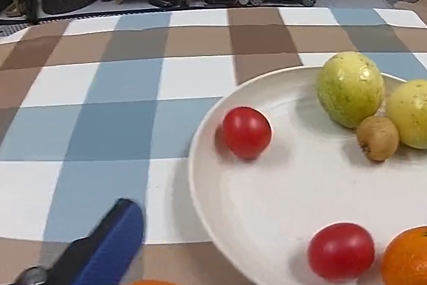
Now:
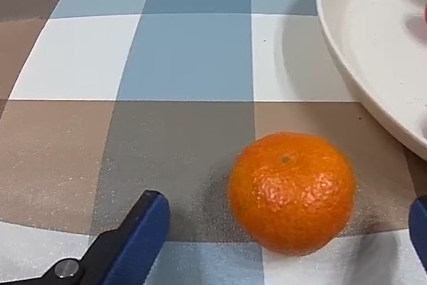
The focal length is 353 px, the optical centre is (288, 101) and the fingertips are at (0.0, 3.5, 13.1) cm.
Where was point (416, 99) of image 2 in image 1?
[288, 234]
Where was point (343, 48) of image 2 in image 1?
[209, 198]
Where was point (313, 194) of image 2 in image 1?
out of view
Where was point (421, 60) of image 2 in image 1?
[301, 191]
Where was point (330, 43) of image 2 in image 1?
[192, 198]
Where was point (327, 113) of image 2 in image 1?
[203, 253]
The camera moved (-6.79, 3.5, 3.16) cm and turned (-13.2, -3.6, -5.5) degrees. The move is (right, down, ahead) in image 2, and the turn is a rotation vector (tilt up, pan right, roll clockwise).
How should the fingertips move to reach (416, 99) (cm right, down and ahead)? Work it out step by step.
Match in image 1: (288, 234)
Lens distortion: small
Without the rotation = (288, 234) rotated by (13.2, 3.6, 5.5) degrees = (301, 148)
Shift in x = 301 - 416 = -115 px
Pixels from centre = 301 - 288 = 13 px
Depth = (focal length * move right - pixels from centre * move ahead) / shift = (353 * (-6.79) - 13 * 3.16) / (-115) = (-2396.87 - 41.08) / (-115) = -2437.95 / (-115) = 21.2 cm
Right of the camera ≈ 8.1 cm
Down from the camera ≈ -0.1 cm
From the fingertips = (right, down, depth) - fingertips = (8.1, -0.1, 21.2) - (0.0, 3.5, 13.1) = (8.1, -3.6, 8.1) cm
Between the fingers? no
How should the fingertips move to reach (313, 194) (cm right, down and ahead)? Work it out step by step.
Match in image 1: out of view, so can't triangulate
Estimated depth ≈ 12.0 cm
Right of the camera = (x - centre x) * depth / focal length = (313 - 288) * 12.0 / 353 = 0.8 cm
Down from the camera = (y - centre y) * depth / focal length = (194 - 101) * 12.0 / 353 = 3.2 cm
From the fingertips = (right, down, depth) - fingertips = (0.8, 3.2, 12.0) - (0.0, 3.5, 13.1) = (0.8, -0.3, -1.1) cm
Between the fingers? yes
